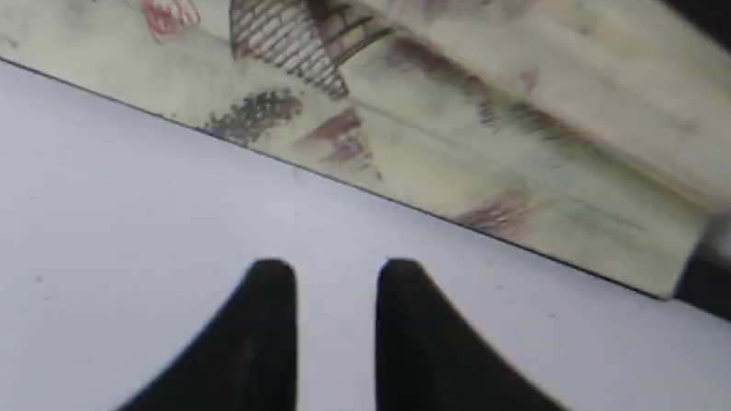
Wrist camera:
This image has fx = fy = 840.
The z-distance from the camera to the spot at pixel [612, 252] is 0.179 meters.
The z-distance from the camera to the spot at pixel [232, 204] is 0.224 meters.
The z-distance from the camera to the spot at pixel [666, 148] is 0.172 meters.
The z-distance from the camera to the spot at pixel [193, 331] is 0.239 meters.
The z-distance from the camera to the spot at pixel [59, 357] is 0.265 meters.
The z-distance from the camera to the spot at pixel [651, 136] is 0.171 meters.
